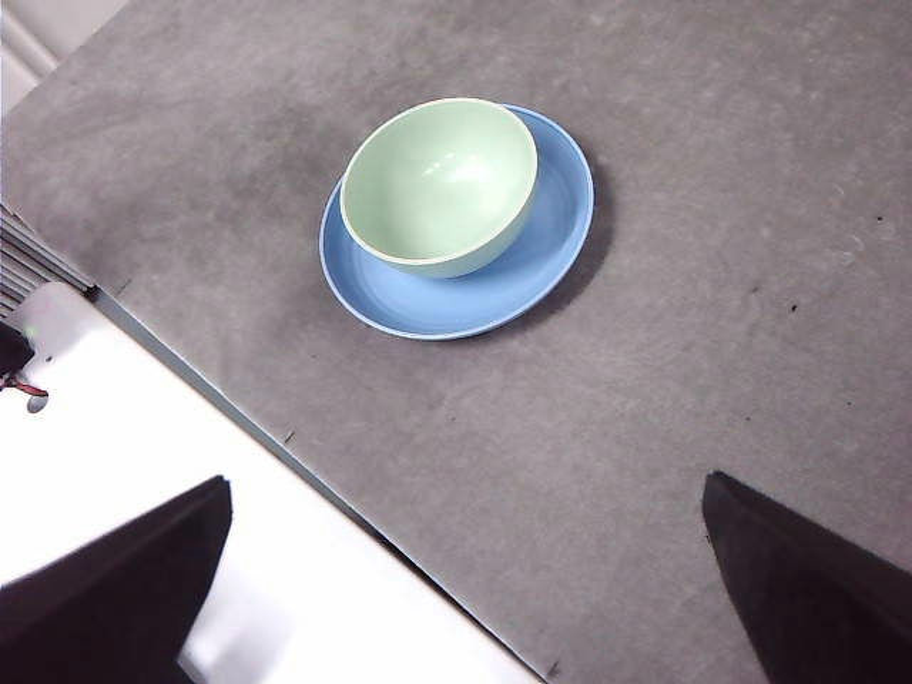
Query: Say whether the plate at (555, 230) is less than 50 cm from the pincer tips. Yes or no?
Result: yes
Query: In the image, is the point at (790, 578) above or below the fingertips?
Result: below
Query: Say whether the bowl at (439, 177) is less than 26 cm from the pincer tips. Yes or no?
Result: no
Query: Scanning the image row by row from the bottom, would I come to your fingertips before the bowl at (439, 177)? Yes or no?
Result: yes
